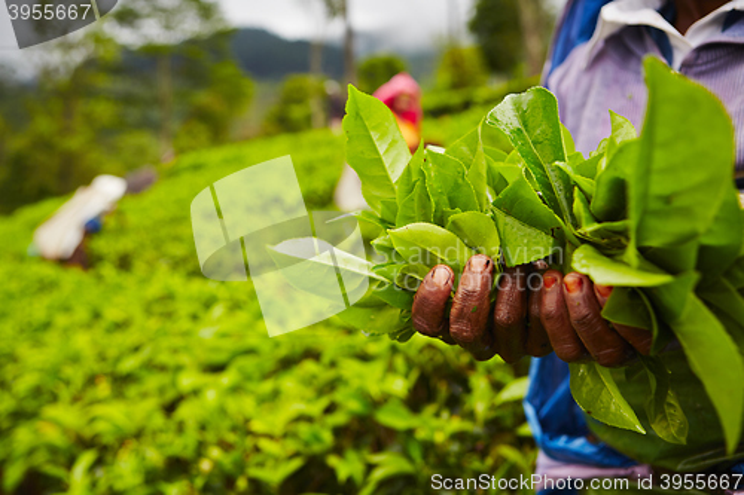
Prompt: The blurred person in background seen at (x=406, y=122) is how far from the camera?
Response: about 3.46 metres

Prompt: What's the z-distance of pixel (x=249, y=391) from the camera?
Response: about 2.32 metres

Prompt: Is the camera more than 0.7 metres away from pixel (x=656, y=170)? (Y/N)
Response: Y

